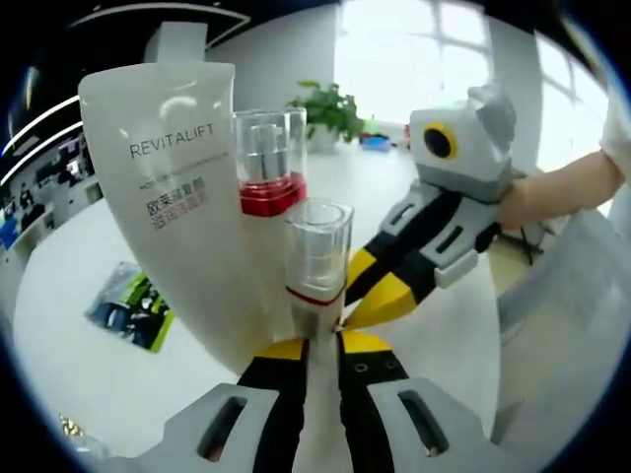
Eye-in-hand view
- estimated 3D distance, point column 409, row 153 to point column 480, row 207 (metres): 1.144
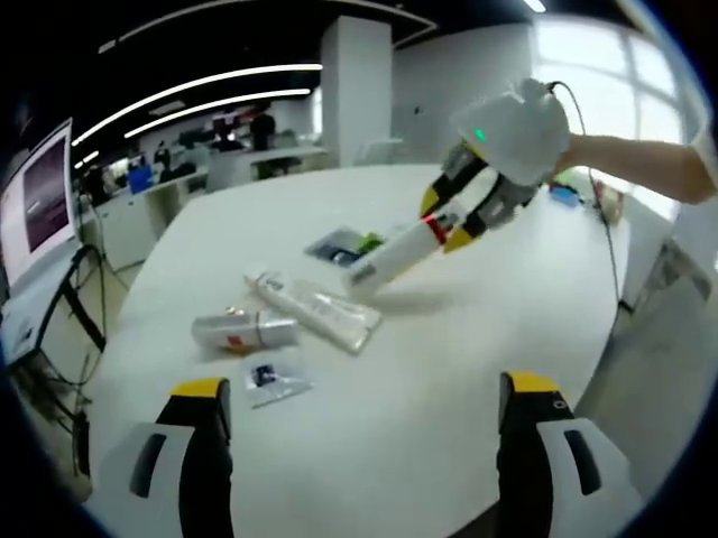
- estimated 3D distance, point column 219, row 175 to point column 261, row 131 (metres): 1.921
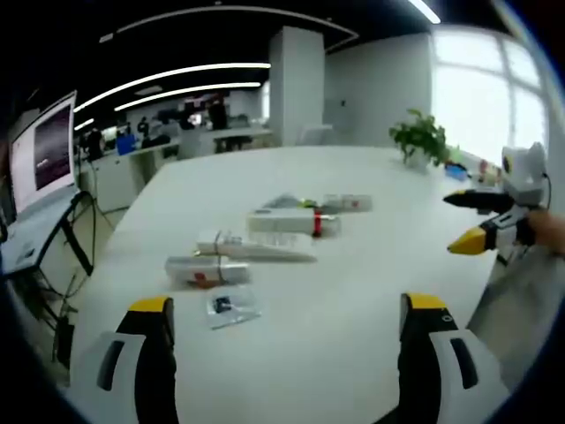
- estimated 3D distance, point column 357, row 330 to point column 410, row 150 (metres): 1.011
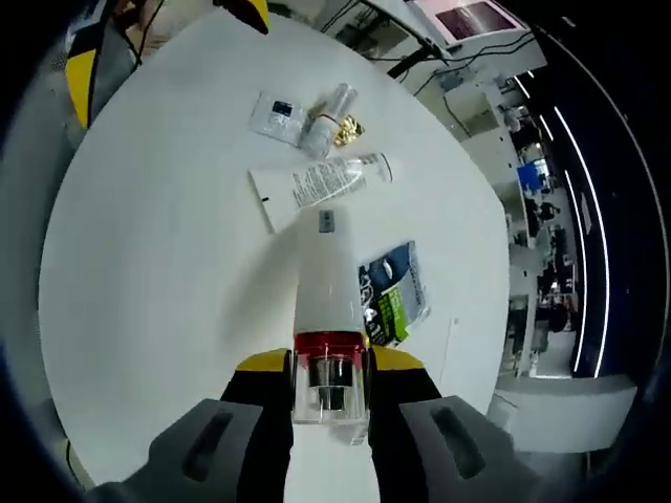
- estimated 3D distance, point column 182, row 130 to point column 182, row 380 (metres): 0.222
